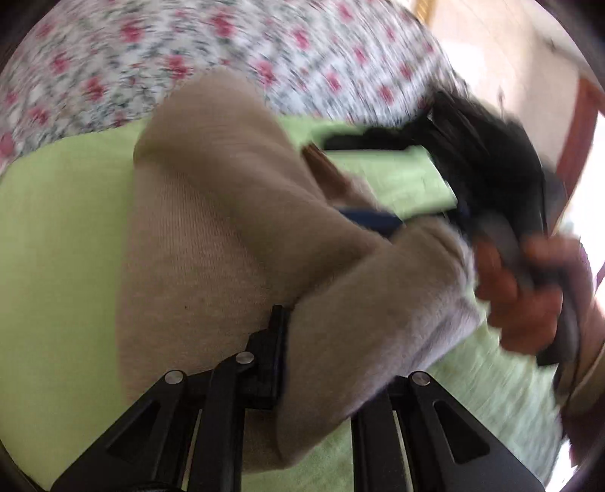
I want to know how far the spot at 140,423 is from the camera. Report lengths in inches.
roughly 1.7 inches
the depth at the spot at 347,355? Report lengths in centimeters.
roughly 6.8 centimeters
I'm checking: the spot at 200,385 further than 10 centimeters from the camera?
nope
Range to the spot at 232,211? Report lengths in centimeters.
roughly 12.7 centimeters
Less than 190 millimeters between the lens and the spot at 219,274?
yep
